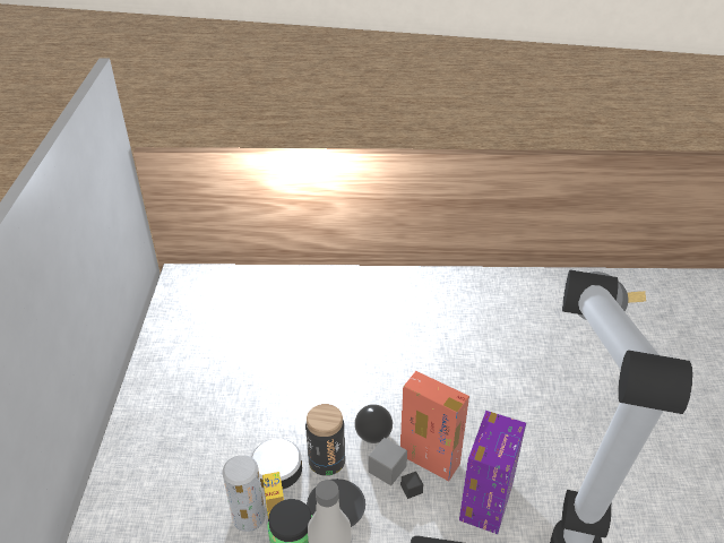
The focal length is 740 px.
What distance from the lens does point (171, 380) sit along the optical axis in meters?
1.407

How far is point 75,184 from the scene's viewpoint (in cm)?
122.8

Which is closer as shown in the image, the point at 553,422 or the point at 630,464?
the point at 630,464

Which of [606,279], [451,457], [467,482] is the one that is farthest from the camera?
[451,457]

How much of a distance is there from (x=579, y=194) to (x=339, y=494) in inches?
30.96

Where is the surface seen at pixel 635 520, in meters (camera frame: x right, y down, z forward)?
(0.435, 0.397, 1.177)

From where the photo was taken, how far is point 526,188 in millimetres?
1526

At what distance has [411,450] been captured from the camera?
49.06 inches

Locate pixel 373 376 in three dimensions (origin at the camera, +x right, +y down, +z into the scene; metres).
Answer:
(0.023, 0.200, 1.413)

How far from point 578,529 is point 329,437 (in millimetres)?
395

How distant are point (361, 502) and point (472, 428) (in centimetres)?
25.4

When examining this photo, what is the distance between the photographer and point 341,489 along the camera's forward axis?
121.3 cm

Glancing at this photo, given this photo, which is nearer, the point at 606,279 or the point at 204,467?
the point at 606,279

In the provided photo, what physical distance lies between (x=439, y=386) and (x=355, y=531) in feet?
0.867

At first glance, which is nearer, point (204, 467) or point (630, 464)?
point (630, 464)

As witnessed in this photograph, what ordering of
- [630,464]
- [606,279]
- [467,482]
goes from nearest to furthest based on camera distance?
1. [630,464]
2. [606,279]
3. [467,482]

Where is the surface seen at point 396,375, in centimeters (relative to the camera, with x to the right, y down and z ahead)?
(6.6, 19.8, 141.6)

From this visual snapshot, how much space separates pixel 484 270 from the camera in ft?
5.418

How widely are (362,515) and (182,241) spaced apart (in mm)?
761

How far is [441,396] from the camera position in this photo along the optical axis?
44.97 inches

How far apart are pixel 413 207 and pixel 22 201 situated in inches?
30.92

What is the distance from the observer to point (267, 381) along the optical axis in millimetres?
1404

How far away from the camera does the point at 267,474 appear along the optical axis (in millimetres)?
1152
